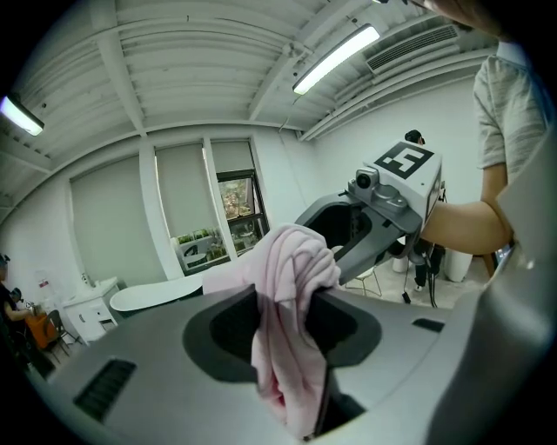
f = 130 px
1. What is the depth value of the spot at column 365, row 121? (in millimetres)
1750 millimetres
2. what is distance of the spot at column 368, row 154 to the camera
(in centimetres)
193.4 centimetres
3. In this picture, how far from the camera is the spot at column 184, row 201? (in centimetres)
173.7 centimetres
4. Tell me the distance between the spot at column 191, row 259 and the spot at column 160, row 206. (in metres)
1.016 metres
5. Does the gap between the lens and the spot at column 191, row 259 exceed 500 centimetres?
No
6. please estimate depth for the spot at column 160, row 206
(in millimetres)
1498 millimetres
